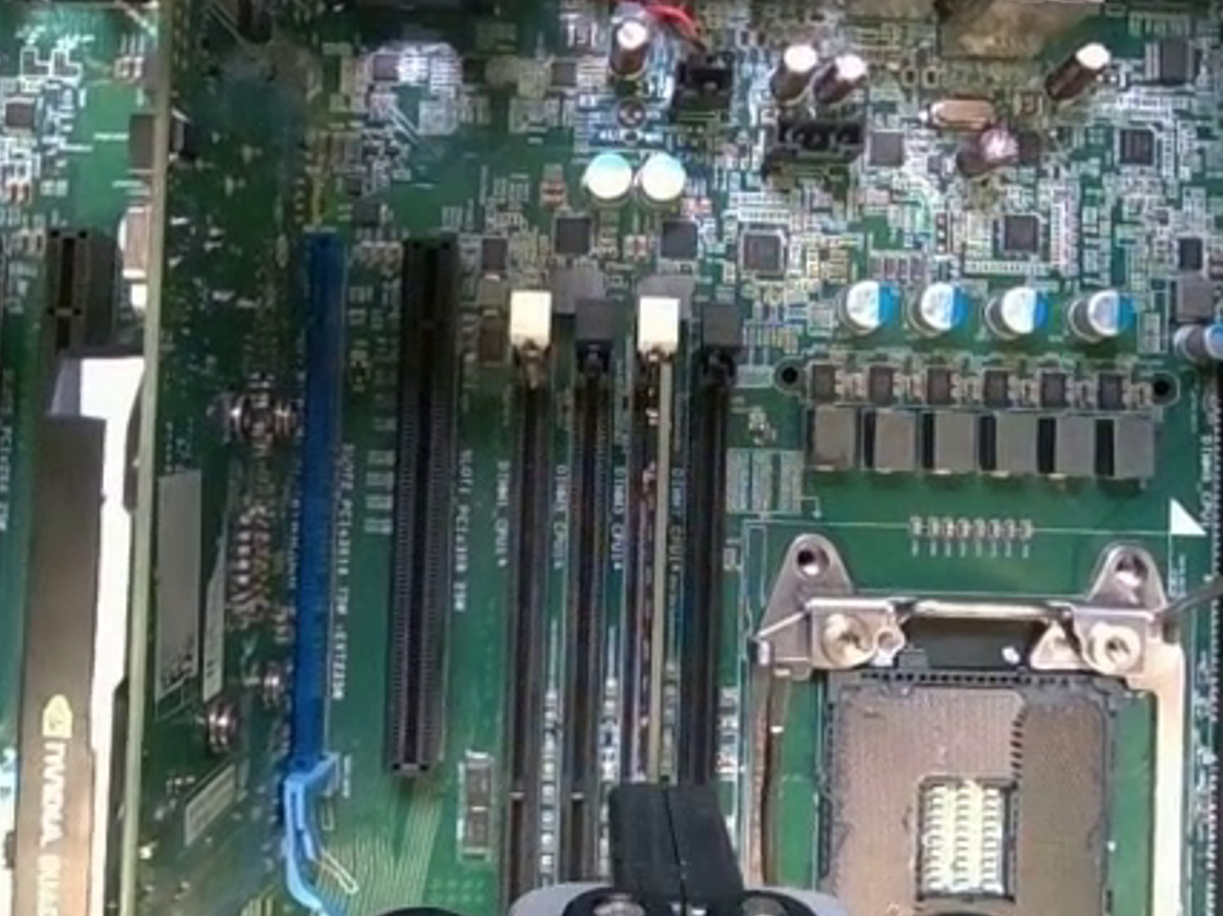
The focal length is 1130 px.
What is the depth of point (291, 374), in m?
0.179
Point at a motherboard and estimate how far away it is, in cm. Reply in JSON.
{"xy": [394, 437], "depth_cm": 19.8}
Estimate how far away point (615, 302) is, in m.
0.189
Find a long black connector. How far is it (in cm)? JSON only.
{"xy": [434, 265], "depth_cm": 19.5}
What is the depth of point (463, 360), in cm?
19.7
